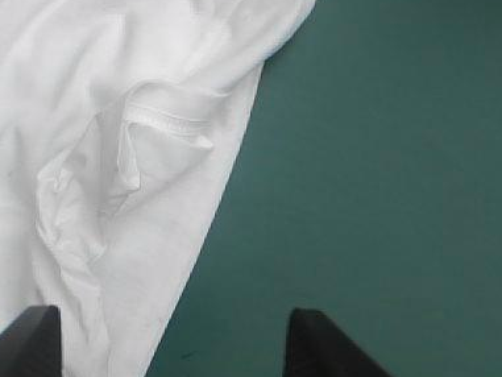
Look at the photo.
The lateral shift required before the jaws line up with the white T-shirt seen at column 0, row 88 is 8 centimeters to the left.
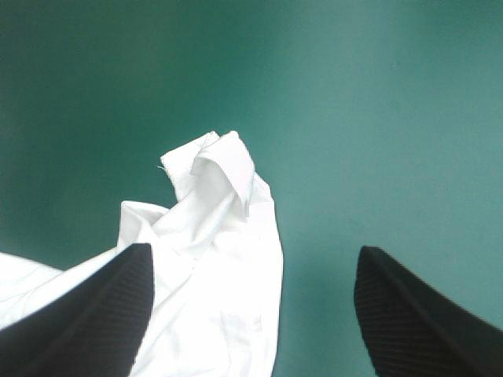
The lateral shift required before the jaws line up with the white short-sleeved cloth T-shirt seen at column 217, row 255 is 3 centimeters to the left.
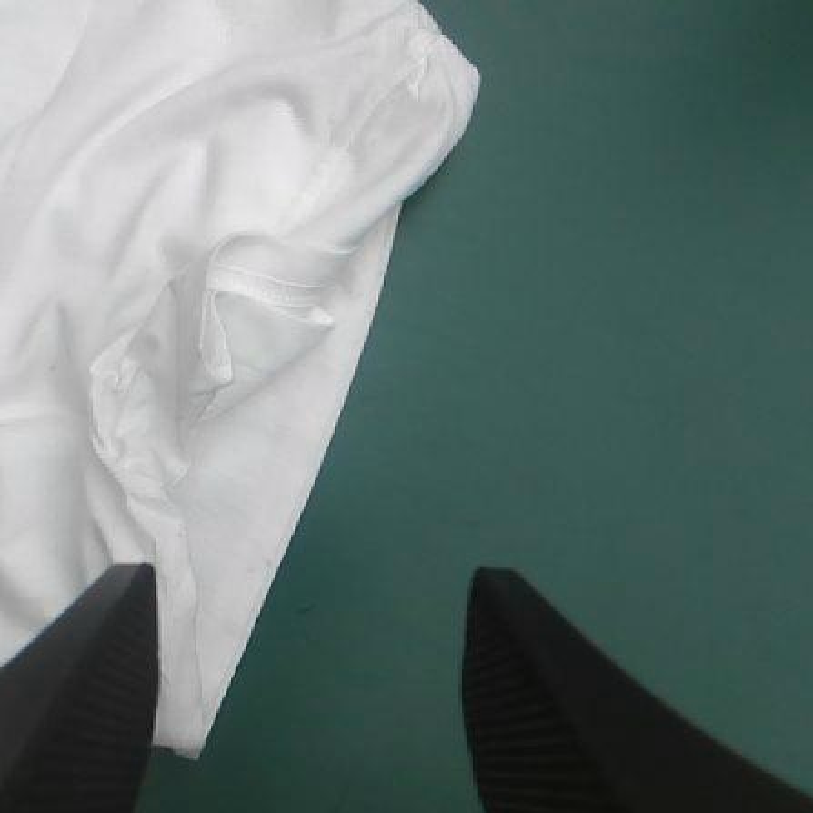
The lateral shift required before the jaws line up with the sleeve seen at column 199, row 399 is 4 centimeters to the left.
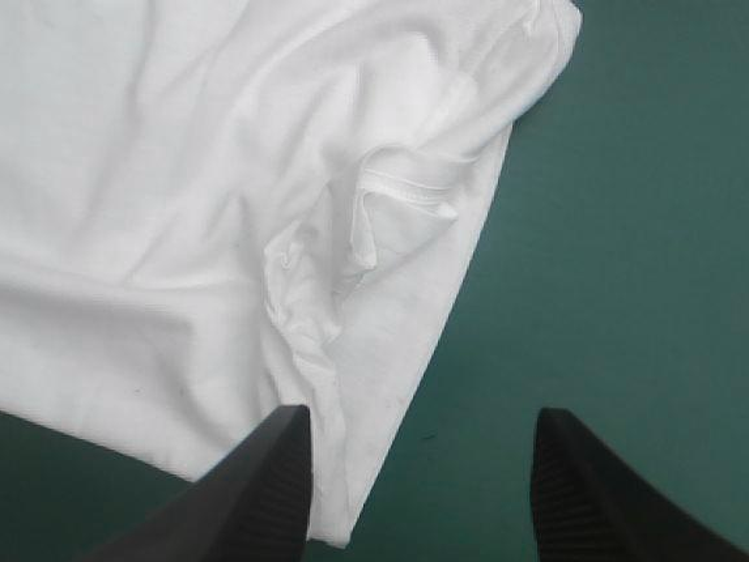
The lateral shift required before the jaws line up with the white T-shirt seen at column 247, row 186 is 8 centimeters to the left.
